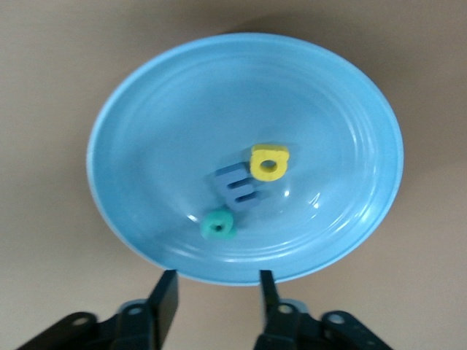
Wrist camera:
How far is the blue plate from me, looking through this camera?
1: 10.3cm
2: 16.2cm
2
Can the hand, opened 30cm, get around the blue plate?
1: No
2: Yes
2
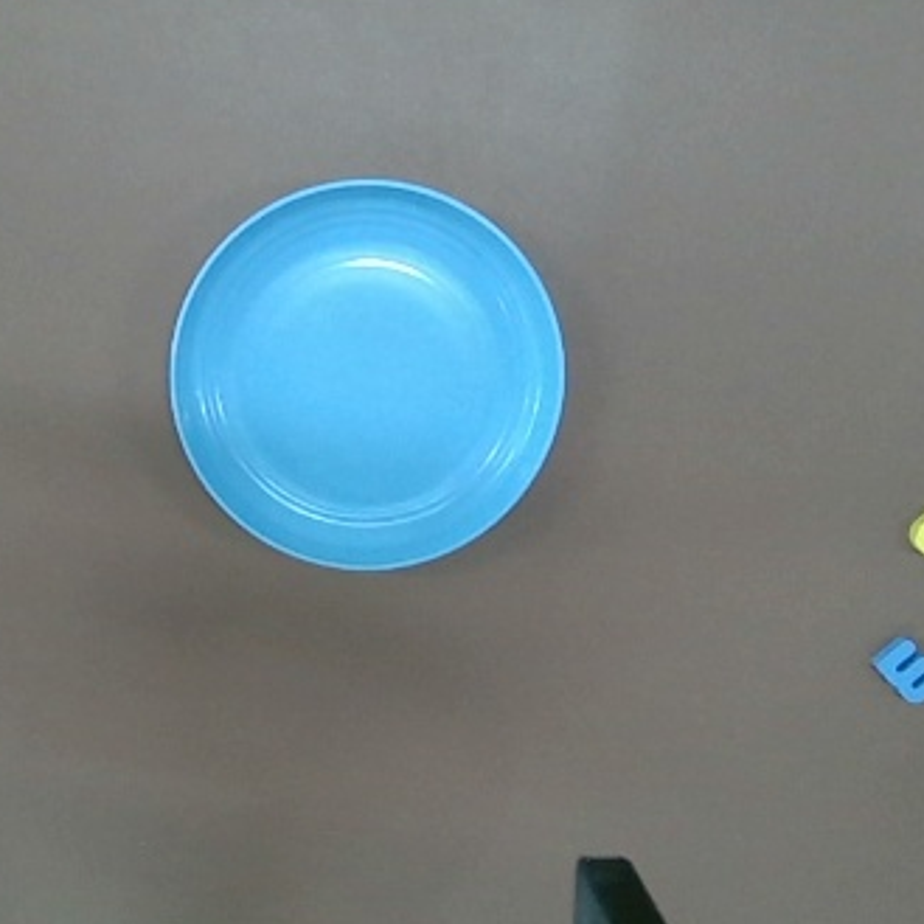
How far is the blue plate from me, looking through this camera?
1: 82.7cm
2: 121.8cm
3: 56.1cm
3
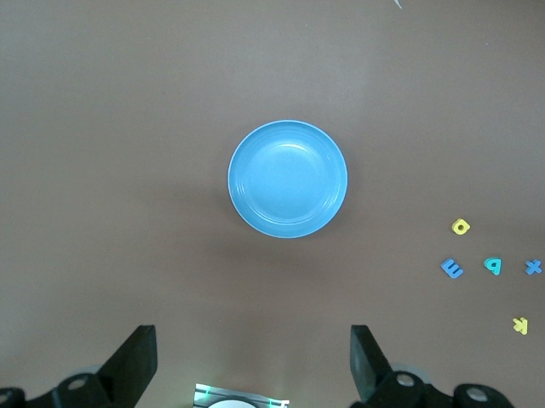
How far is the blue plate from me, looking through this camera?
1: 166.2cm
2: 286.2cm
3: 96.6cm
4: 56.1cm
4
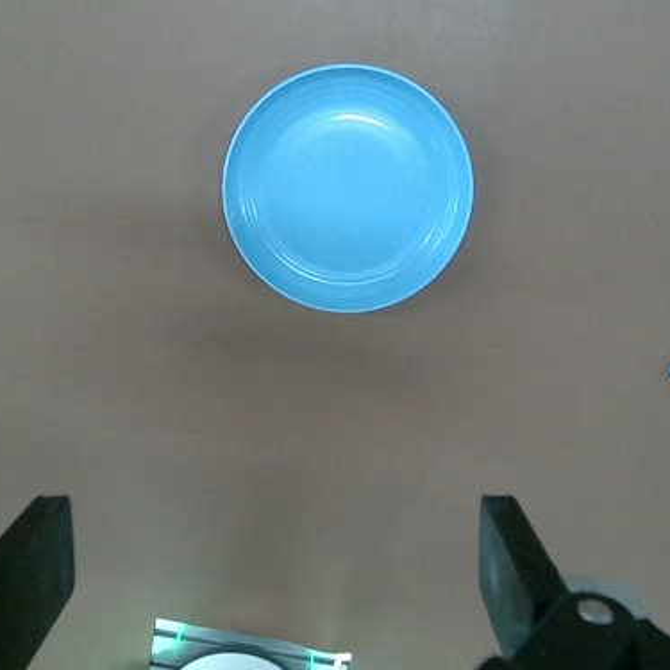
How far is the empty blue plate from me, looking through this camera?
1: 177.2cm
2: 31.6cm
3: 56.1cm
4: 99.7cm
3
